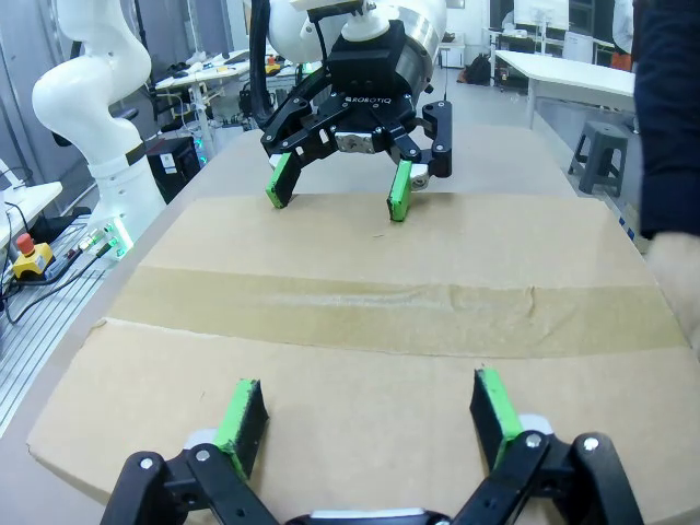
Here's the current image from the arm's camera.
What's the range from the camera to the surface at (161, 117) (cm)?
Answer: Close to 272.5 cm.
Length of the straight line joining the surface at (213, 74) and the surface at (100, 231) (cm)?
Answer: Somewhere around 144.1 cm.
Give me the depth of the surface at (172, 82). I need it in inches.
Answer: It's about 73.6 in away.
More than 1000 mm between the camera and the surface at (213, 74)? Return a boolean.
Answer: True
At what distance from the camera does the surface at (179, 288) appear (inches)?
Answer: Approximately 8.1 in.
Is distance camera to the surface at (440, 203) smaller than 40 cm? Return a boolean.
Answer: True
